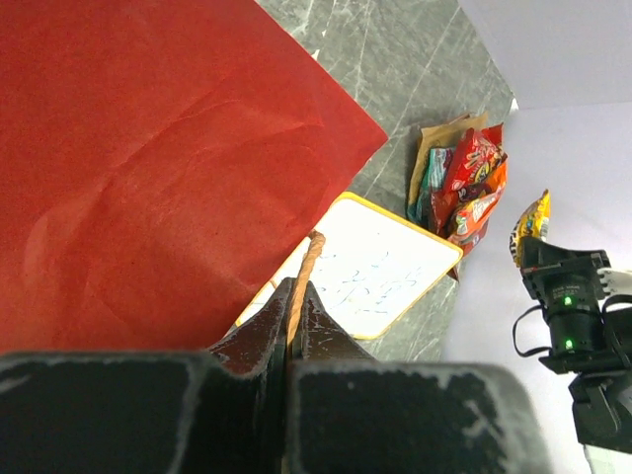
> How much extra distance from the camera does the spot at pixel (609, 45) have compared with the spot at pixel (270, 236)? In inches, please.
By about 21.0 inches.
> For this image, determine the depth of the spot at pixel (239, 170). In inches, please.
It's roughly 6.8 inches from the lens.
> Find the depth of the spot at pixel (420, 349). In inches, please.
The spot at pixel (420, 349) sits about 32.5 inches away.
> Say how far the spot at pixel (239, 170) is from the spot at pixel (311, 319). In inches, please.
The distance is about 3.7 inches.
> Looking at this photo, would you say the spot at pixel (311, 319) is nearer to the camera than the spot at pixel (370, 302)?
Yes
